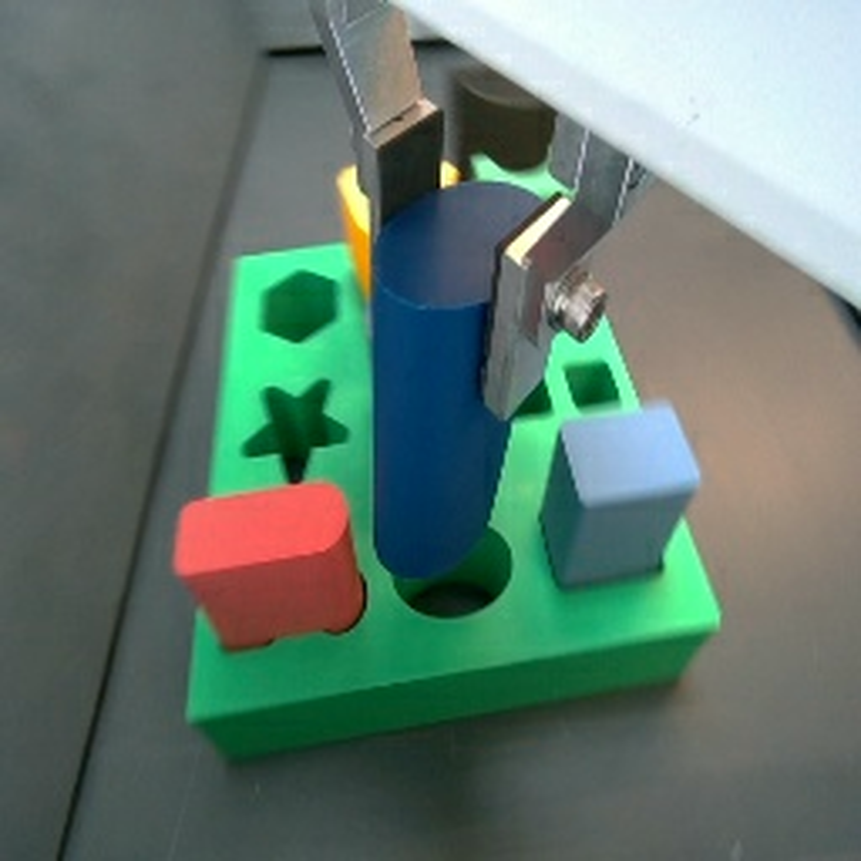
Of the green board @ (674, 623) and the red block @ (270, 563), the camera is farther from the green board.
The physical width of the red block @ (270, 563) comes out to 63 millimetres.
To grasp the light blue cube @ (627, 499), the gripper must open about 64 millimetres.
